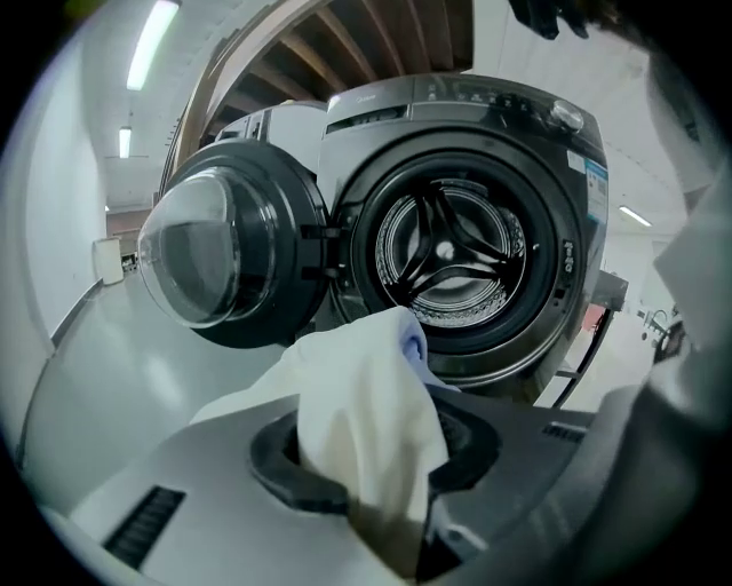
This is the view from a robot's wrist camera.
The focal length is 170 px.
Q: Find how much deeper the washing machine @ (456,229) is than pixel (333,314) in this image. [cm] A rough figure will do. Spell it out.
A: Twenty centimetres
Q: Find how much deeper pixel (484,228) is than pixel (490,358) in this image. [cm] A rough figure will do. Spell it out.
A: Twenty-nine centimetres
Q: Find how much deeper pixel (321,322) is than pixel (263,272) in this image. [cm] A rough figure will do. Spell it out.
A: Seventeen centimetres
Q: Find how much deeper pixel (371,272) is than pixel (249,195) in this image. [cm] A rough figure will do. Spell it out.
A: Thirteen centimetres
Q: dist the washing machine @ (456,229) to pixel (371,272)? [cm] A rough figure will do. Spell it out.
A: Forty-eight centimetres
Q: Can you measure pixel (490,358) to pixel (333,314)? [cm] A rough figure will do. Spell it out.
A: Thirty-six centimetres
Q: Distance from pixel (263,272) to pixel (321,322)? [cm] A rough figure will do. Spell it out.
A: Twenty-one centimetres
